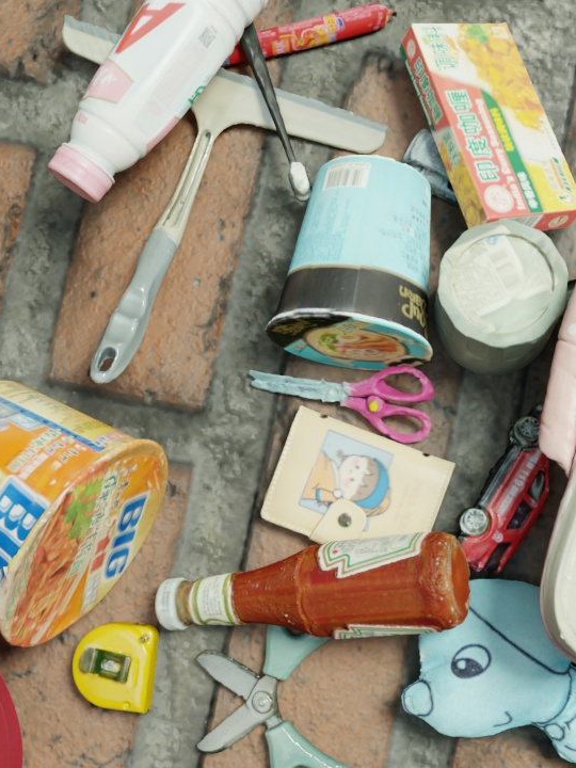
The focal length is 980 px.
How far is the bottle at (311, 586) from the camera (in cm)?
62.6
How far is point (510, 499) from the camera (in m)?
0.62
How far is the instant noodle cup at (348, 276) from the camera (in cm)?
65.0
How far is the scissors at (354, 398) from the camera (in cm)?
67.1
